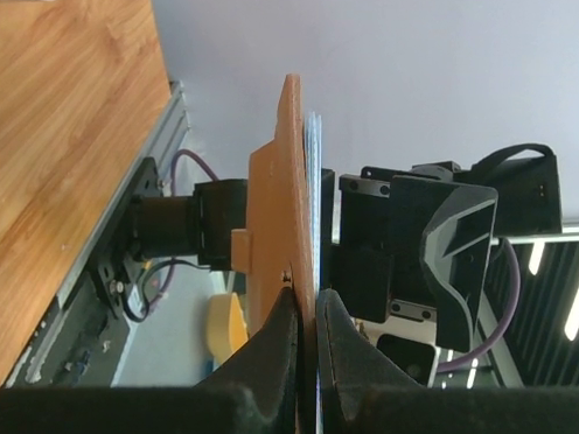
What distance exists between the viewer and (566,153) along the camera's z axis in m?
0.80

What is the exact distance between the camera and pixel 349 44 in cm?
72.2

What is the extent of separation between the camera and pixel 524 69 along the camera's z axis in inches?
28.65

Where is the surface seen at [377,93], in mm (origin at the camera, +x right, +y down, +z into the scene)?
(134, -186, 762)

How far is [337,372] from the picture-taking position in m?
0.08

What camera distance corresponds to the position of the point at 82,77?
17.24 inches

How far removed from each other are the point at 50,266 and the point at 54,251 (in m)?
0.01

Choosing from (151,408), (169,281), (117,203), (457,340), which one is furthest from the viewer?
(169,281)

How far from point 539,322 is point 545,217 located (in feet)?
13.29

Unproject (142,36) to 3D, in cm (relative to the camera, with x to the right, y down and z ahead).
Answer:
(-17.0, -21.1, 60.2)

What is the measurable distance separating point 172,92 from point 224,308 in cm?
34.3

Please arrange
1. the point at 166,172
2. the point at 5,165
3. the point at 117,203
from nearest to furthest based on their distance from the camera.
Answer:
the point at 5,165, the point at 117,203, the point at 166,172

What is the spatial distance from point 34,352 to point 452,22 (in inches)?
25.40

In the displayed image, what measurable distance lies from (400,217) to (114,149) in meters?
0.32

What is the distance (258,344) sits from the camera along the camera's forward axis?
9.7cm

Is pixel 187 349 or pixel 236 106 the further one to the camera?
pixel 236 106

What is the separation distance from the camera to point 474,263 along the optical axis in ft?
0.91

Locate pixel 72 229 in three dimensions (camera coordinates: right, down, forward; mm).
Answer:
(-170, 10, 406)

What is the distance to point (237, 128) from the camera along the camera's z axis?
811mm

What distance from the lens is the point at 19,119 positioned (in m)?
0.34

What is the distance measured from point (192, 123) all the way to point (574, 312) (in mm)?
3453

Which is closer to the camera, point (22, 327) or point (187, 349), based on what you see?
point (22, 327)

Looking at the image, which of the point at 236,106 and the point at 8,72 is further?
the point at 236,106
